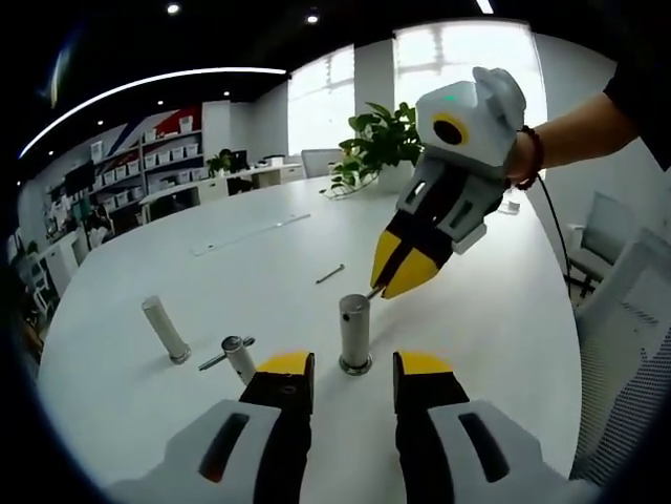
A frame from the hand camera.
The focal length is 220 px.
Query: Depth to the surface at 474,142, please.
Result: Maybe 116 mm.
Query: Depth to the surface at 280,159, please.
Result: Maybe 3628 mm.
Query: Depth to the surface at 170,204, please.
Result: Maybe 2833 mm.
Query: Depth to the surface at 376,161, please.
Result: Maybe 721 mm.
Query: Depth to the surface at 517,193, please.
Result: Maybe 1142 mm.
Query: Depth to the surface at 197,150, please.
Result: Maybe 3800 mm.
